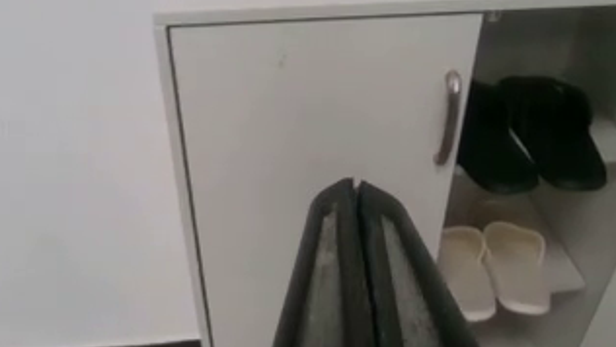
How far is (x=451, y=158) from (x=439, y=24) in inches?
4.83

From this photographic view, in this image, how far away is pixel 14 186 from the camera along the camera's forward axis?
809 millimetres

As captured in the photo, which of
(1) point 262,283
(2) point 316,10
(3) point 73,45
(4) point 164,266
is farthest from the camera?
(4) point 164,266

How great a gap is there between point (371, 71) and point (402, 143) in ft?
0.240

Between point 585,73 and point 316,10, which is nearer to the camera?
point 316,10

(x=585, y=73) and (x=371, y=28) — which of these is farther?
(x=585, y=73)

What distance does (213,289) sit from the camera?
58.2 cm

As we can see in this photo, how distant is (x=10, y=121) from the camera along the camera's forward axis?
2.491 ft

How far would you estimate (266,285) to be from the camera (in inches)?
23.38

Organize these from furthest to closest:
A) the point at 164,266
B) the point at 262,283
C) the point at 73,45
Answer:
the point at 164,266
the point at 73,45
the point at 262,283

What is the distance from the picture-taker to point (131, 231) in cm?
87.7

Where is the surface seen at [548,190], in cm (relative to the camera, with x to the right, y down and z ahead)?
(32.7, 2.4, 87.1)

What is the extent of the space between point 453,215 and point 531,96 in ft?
0.668

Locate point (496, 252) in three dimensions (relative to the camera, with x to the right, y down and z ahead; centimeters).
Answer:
(23.9, 10.1, 80.9)

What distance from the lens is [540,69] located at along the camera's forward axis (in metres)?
0.824

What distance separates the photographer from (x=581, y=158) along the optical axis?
0.644 metres

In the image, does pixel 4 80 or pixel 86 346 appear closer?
pixel 4 80

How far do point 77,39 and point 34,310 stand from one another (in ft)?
1.446

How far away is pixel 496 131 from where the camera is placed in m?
0.677

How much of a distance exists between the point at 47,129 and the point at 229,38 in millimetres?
414

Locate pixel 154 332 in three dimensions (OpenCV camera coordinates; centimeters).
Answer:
(-24.3, 25.4, 100.1)

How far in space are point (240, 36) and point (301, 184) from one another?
138mm

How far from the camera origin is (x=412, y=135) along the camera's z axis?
20.62 inches
